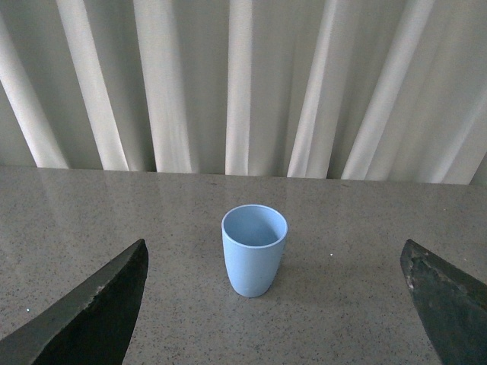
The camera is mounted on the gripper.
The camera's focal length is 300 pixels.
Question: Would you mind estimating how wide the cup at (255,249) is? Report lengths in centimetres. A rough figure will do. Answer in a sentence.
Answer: I'd estimate 7cm.

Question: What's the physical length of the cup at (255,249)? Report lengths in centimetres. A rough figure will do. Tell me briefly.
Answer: Somewhere around 12cm.

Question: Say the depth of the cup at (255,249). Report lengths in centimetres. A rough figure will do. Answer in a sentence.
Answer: The depth is 33cm.

